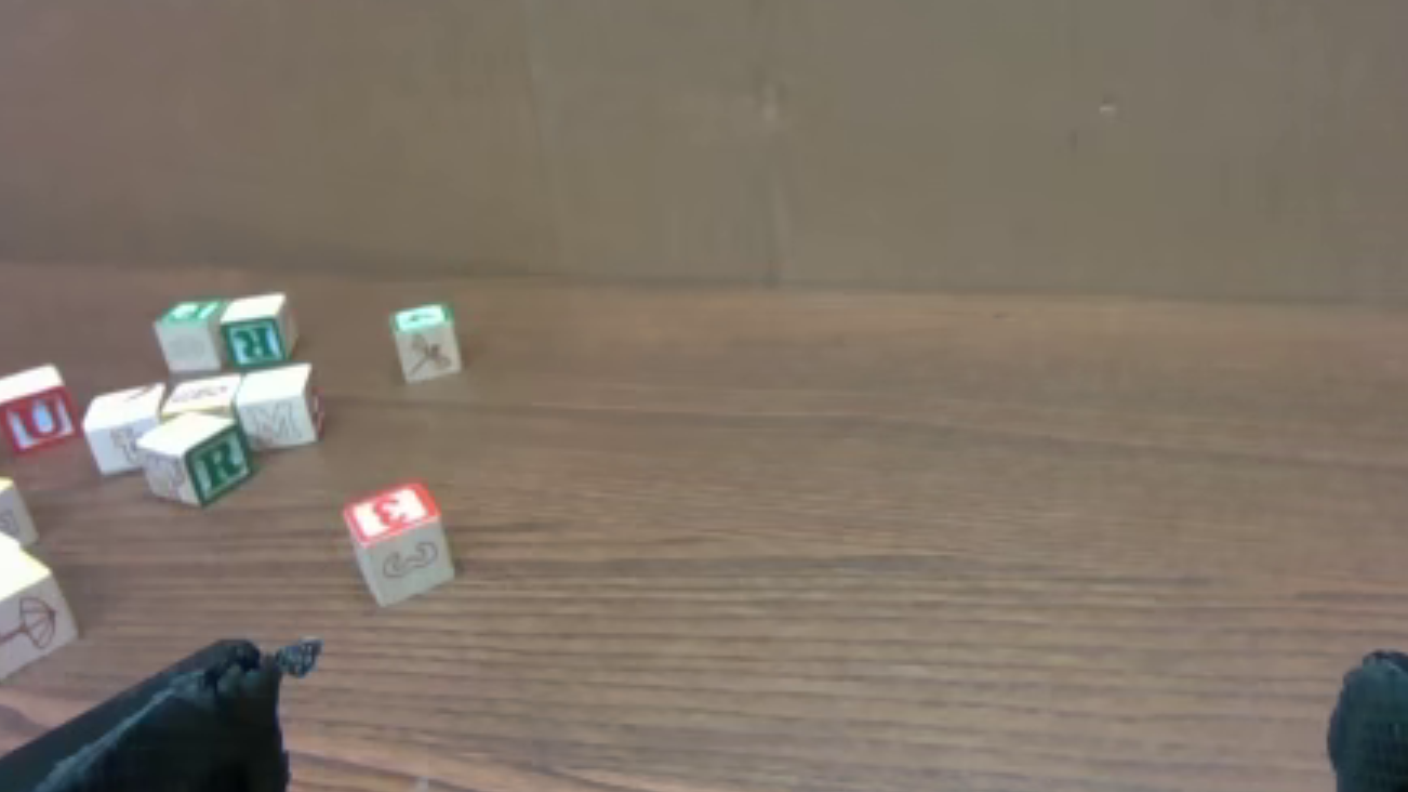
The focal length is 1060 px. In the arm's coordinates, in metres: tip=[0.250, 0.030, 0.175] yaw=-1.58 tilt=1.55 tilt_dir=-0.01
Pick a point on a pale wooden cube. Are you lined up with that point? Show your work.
Pale wooden cube: pixel (394, 520)
Spot straight below the gripper: below the picture
Error right in the picture ~ -0.174 m
Error up in the picture ~ 0.252 m
Picture right, in the arm's axes = (cos(yaw), sin(yaw)) = (cos(-1.58), sin(-1.58)) = (-0.009, -1.000)
Picture up, in the arm's axes = (-sin(yaw), cos(yaw)) = (1.000, -0.009)
Move = error right * picture right + error up * picture up = -0.174 * (-0.009, -1.000) + 0.252 * (1.000, -0.009) = (0.254, 0.172) m
Goal = tip + move = (0.250, 0.030) + (0.254, 0.172) = (0.504, 0.202) m
Length of the move = sqrt(0.254**2 + 0.172**2) = 0.307 m
Lined up (within 0.02 m)? 0.307 >= 0.02, so no
